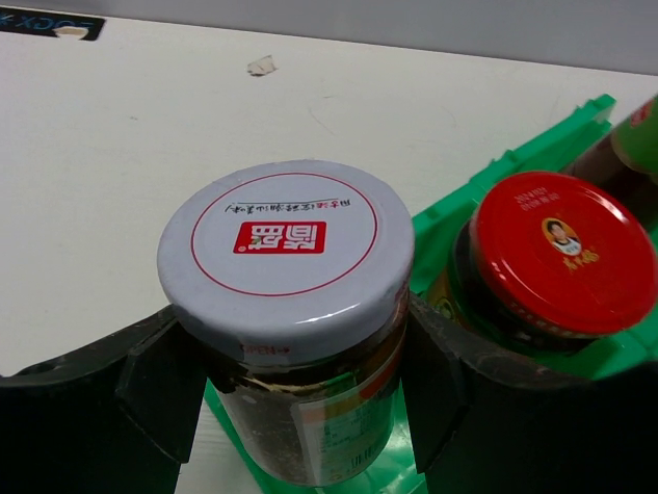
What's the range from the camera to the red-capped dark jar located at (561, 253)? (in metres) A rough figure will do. 0.14 metres.
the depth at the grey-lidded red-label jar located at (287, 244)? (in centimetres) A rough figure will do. 10 centimetres.
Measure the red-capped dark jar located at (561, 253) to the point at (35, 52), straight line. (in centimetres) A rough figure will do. 44 centimetres.
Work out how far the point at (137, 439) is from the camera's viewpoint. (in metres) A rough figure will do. 0.08 metres.
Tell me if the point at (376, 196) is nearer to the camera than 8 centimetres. No.
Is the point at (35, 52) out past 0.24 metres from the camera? Yes.
